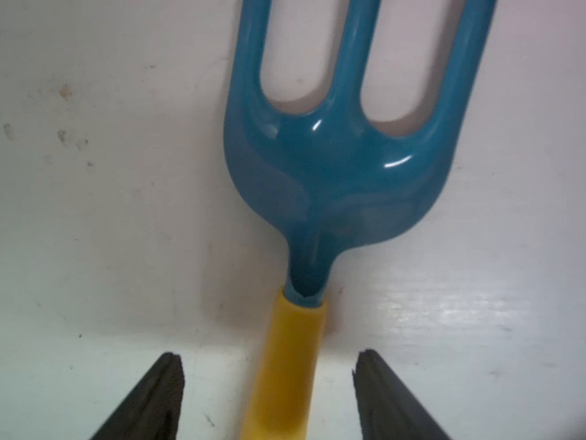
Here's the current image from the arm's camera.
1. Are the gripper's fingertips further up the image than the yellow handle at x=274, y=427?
yes
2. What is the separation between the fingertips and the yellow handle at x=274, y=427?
~1.7 cm
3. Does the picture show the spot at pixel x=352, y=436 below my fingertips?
yes
